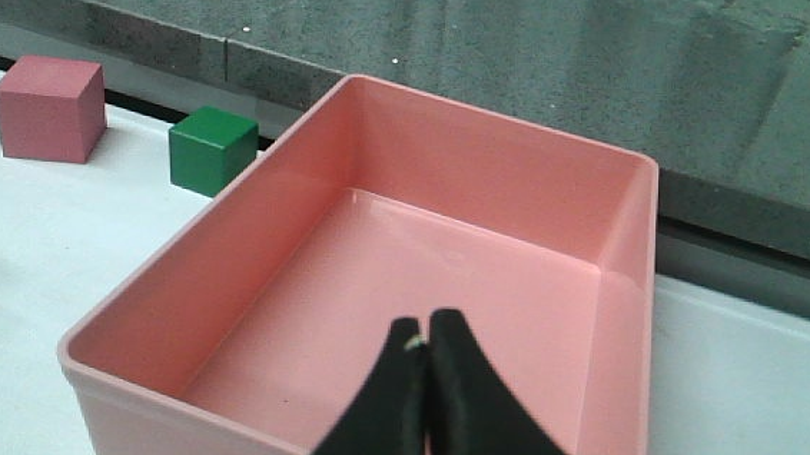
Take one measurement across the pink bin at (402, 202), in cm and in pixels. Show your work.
Actual size ~ 28.0 cm
Edge pixels: (88, 315), (651, 283)
Size in pixels = sqrt((651 - 88)**2 + (315 - 283)**2) = 564 px
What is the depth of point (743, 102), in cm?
65.2
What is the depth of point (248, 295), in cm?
44.2
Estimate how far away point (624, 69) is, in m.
0.670
